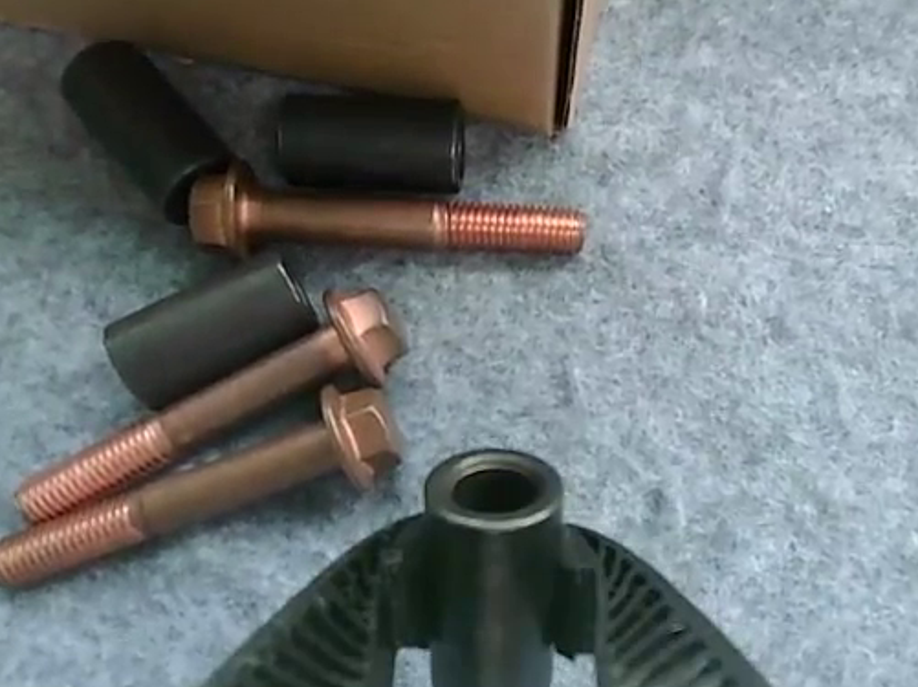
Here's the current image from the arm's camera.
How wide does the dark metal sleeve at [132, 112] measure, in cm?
1.7 cm
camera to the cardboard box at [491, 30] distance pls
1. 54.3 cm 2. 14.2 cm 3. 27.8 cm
2
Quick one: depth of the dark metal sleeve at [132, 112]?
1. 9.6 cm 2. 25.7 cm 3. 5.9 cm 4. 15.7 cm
4
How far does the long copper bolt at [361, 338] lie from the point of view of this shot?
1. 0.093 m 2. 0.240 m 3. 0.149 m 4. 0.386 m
3
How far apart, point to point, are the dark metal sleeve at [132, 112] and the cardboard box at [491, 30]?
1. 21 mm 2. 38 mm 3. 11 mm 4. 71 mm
4
